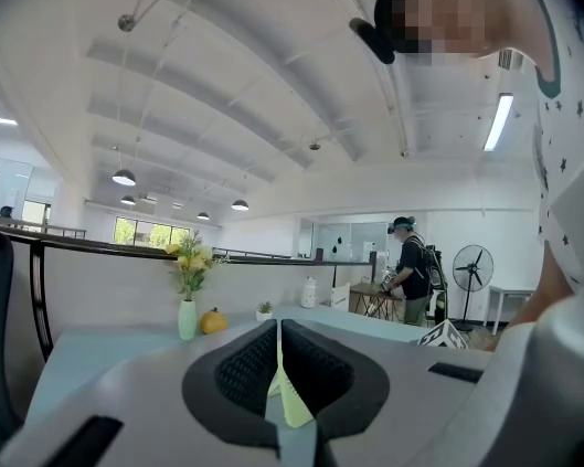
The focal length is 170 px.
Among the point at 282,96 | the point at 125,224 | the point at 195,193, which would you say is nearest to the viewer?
the point at 282,96

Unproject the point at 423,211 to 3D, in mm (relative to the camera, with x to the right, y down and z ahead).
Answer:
(2873, -492, 3164)

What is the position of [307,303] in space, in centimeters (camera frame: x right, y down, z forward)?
(9.4, 40.3, 92.0)

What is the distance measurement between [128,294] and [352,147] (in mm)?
4508

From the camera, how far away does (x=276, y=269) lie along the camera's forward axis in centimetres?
90.6

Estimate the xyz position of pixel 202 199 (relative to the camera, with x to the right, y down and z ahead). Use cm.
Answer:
(-332.9, -131.5, 563.6)

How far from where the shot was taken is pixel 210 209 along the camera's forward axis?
5.866 meters

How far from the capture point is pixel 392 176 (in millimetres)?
3597

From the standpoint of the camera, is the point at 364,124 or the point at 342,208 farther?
the point at 342,208

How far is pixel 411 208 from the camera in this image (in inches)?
129.71

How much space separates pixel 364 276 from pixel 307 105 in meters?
2.928

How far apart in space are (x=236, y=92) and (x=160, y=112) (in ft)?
5.721

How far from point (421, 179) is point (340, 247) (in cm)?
305.9

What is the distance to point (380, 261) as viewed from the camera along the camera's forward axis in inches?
192.09

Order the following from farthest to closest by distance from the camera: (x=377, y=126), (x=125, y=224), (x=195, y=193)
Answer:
(x=195, y=193), (x=125, y=224), (x=377, y=126)

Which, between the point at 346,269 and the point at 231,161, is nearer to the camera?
the point at 346,269

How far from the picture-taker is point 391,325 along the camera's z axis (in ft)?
2.432

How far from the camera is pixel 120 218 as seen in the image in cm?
357.5

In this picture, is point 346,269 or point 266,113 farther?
point 266,113

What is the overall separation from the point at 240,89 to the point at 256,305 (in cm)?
334.1

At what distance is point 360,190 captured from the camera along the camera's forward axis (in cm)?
405.7

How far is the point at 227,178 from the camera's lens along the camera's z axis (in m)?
5.310

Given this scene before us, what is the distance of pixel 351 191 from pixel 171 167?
16.921 ft
